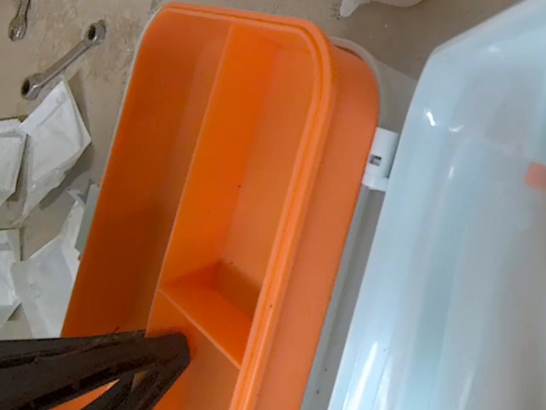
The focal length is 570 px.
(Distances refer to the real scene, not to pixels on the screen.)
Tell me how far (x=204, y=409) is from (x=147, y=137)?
0.417ft

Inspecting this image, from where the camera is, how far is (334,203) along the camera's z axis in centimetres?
20.6

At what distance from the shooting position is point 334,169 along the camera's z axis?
0.20m

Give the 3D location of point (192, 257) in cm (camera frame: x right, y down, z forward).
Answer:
(-3.4, 2.2, 29.8)

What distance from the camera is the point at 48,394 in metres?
0.23

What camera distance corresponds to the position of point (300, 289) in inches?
8.25

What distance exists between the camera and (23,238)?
0.66m

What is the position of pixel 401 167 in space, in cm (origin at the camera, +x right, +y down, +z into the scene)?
(4.4, -1.2, 19.2)

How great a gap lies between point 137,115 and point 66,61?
1.178 ft

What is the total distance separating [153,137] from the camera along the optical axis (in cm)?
31.7

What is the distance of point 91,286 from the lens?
330 millimetres

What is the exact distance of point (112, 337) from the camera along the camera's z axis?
25.9 cm

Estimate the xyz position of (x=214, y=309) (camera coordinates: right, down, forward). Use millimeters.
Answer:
(-22, 43, 281)

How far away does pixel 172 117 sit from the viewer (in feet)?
1.03
